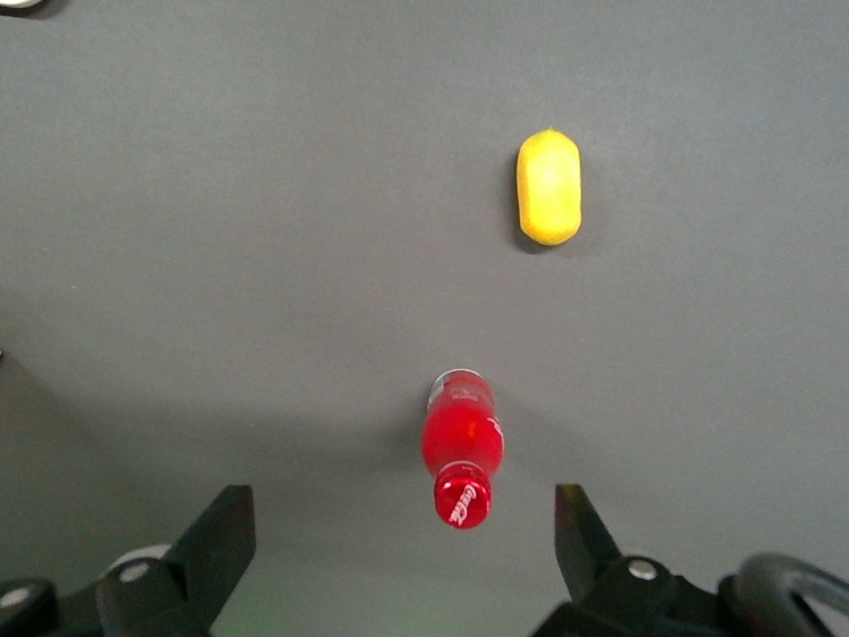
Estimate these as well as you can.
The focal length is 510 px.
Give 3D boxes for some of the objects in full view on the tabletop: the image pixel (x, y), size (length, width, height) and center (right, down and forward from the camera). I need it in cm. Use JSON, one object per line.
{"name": "red plastic bottle", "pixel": [462, 437], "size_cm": [4.7, 4.2, 18.6], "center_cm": [2.4, 6.6, 33.4]}

